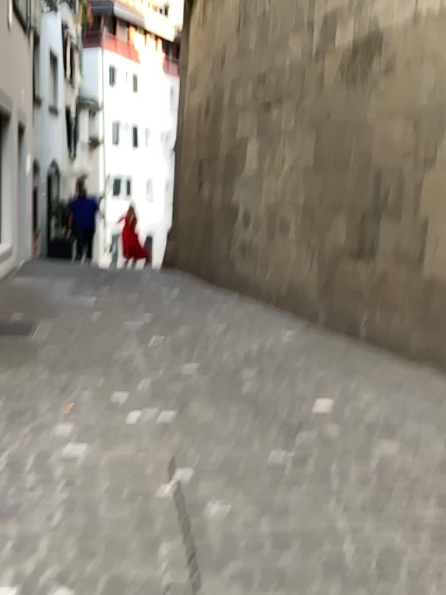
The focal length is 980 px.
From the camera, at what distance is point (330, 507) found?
152 inches

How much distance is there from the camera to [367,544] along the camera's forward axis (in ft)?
11.4

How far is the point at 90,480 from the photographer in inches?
162

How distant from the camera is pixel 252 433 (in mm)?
4858

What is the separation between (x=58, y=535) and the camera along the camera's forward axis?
11.3 ft

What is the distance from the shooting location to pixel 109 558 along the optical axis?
3279 millimetres
